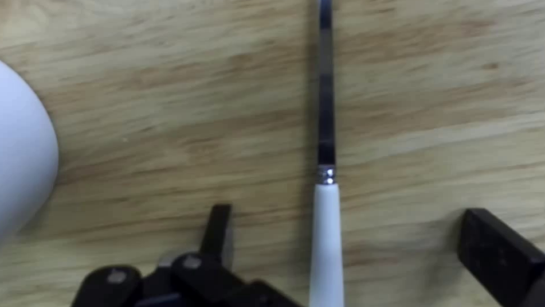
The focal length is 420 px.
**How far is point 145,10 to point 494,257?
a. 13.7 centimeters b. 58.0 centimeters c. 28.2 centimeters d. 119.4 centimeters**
a

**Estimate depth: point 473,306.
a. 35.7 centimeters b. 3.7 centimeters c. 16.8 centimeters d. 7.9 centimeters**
c

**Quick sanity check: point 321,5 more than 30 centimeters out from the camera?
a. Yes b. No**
b

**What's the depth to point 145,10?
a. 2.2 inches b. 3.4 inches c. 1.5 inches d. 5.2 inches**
d

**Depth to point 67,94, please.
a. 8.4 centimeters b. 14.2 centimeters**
b

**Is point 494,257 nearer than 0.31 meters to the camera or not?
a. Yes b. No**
a

